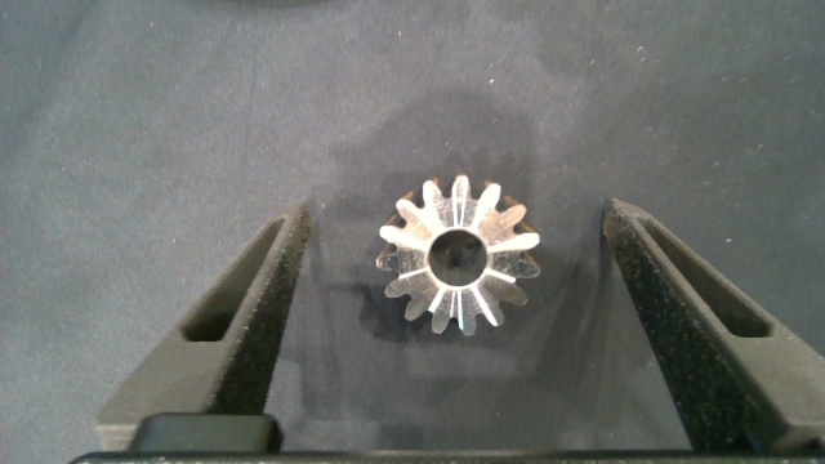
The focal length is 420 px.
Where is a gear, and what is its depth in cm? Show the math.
Position in the image: (454, 253)
Edges: (379, 255), (529, 255)
Size in pixels = 529 - 379 = 150 px
Real size ≈ 4.1 cm
Distance = focal length * real size / size in pixels = 420 * 4.1 / 150 = 11.5 cm
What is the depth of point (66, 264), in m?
0.142
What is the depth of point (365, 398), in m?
0.141
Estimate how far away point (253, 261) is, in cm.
9.9
